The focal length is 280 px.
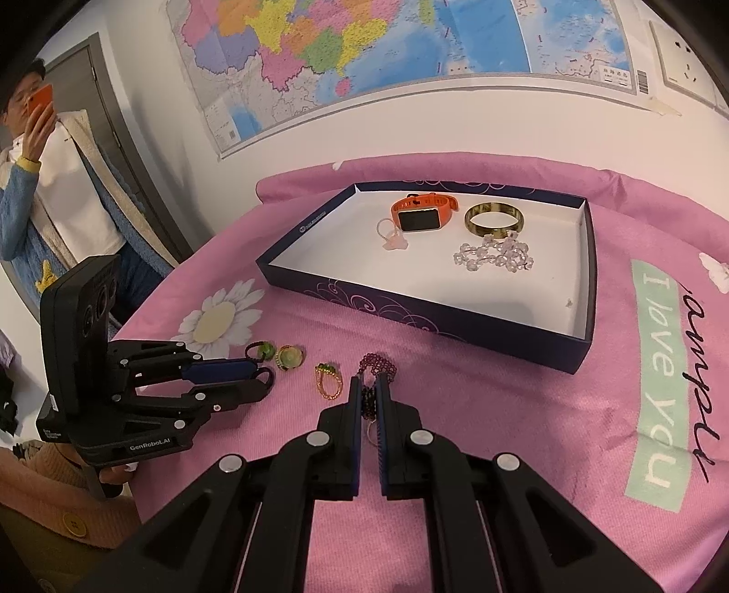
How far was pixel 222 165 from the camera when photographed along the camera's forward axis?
0.668 meters

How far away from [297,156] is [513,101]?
0.425 m

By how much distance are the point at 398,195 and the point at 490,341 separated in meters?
0.245

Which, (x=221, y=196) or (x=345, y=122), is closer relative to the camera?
(x=345, y=122)

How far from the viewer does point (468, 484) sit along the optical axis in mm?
58

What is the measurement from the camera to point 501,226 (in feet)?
0.807

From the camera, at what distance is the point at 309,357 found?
8.07 inches

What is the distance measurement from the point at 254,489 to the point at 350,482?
28 millimetres

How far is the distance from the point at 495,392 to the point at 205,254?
0.510 meters

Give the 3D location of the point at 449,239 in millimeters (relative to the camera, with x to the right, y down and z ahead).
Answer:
(80, -73, 252)

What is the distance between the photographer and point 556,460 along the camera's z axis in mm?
103

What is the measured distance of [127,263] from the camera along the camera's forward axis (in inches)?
23.51

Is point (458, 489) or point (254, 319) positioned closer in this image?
point (458, 489)

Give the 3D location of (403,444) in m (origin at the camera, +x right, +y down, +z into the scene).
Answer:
(0.012, 0.040, 0.080)

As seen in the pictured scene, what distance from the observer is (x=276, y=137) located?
48.5 centimetres

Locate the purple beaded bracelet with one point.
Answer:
(375,365)

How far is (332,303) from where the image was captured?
240 millimetres

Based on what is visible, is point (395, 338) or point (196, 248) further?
point (196, 248)
